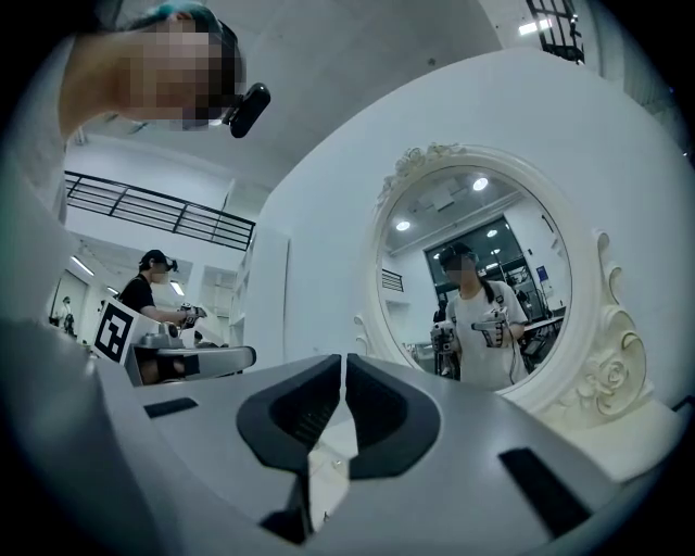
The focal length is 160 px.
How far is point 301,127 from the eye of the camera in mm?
3083

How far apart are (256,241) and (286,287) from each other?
1.248ft

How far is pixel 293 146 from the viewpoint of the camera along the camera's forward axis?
11.369 feet

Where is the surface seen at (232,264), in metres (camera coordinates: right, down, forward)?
(-2.272, -0.215, 2.844)

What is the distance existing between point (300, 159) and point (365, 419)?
509.6cm

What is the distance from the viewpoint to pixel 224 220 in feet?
9.753

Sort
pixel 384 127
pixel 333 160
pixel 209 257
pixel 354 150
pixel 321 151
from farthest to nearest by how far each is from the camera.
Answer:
1. pixel 209 257
2. pixel 321 151
3. pixel 333 160
4. pixel 354 150
5. pixel 384 127

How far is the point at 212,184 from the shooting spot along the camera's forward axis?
3.278 m

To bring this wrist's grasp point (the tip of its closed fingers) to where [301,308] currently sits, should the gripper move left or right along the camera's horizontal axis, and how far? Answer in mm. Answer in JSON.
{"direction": "left", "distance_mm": 236}

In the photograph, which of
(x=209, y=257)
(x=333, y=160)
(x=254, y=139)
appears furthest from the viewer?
(x=254, y=139)

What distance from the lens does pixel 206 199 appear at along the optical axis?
310.3cm

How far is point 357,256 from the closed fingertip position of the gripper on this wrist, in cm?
45.8

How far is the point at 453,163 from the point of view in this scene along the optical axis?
1.114 ft

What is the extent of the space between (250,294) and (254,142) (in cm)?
446.0

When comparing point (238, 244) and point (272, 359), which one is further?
point (238, 244)

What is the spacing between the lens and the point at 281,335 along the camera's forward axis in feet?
3.058

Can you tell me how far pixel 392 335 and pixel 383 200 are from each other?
1.313ft

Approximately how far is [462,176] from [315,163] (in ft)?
4.148

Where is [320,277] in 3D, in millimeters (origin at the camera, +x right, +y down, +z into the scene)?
(-125, 10, 737)

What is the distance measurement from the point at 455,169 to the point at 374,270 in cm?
37.0

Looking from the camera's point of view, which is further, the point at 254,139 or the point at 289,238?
the point at 254,139

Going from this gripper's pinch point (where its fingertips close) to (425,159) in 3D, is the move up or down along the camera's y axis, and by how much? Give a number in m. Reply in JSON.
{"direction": "up", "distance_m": 0.382}

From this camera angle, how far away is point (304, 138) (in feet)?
10.964

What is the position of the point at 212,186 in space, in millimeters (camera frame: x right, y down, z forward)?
(-3577, -2346, 3267)

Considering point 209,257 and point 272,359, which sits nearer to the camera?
point 272,359

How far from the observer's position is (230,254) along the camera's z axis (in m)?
2.871

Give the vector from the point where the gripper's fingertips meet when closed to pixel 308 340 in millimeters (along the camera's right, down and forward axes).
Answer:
(-172, 243, 599)
